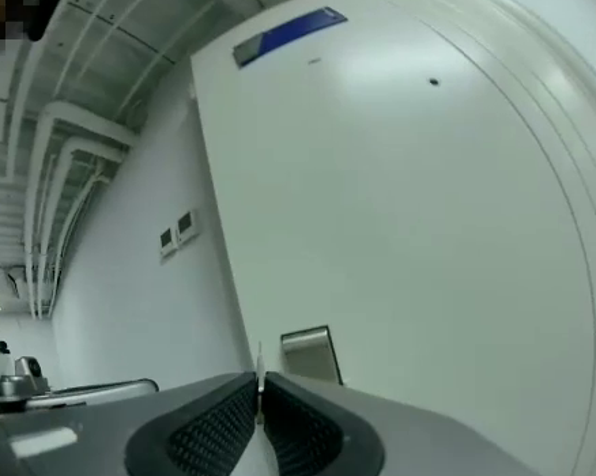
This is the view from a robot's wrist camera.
- dist the spot at pixel column 274, row 105 to the point at column 312, row 354? No need to be exact. Reply in plain English.
- About 49 cm.
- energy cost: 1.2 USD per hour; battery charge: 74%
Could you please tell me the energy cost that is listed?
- 1.2 USD per hour
- Which is at a greater distance from the camera, the spot at pixel column 74, row 265 or the point at column 312, row 354? Reply in plain English.
- The spot at pixel column 74, row 265 is the farther one.
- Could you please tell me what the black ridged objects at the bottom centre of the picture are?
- They are the two fingers of a gripper.
- camera to the spot at pixel column 280, row 89 distance pls
No need to be exact. Reply in plain English.
- The spot at pixel column 280, row 89 sits about 43 cm away.
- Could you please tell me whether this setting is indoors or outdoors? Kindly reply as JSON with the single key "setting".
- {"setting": "indoors"}
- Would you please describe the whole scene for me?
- The view looks upward past a gripper towards a tall, pale panel with a blue strip near its top and a metal fitting lower down. To the left is a plain wall with two small wall-mounted panels, and white pipes run along the ceiling. Some metallic items are partly visible at the lower left.
